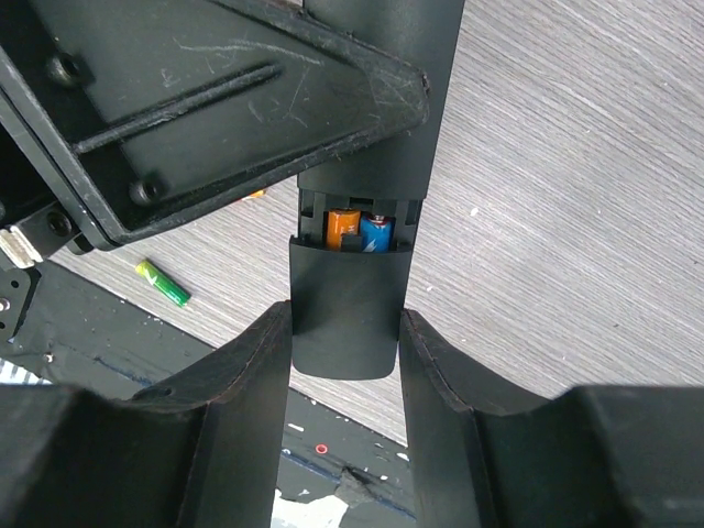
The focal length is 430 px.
Ranking point (399, 498) and point (145, 241) by distance from the camera, which comes out farther?
=> point (399, 498)
So how far away from us is point (664, 230) in this picture?
=> approximately 282 mm
What's the distance from my viewpoint to point (381, 208)?
=> approximately 127 mm
How far off is point (586, 293) from whoever took this picture?
=> approximately 300 mm
Please tell me the depth of point (672, 240) as seen from the camera.
=> approximately 284 mm
Along the viewing direction, how far away is point (266, 20)?
=> approximately 91 mm
